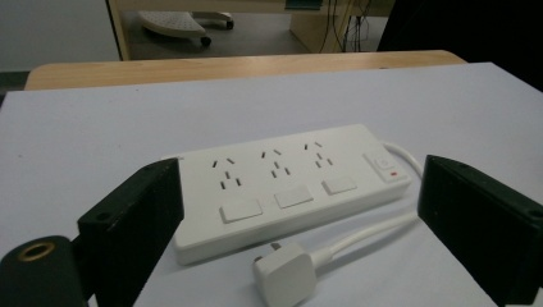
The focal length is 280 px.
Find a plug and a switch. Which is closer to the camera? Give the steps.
Plug: pixel (286, 276), depth ≈ 17.1 cm
Switch: pixel (236, 210), depth ≈ 20.2 cm
Depths: 17.1 < 20.2
Closer: plug
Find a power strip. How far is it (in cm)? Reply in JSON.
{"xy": [270, 187], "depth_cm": 22.5}
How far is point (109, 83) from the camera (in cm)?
35.9
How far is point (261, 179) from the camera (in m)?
0.23
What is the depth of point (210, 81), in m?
0.36
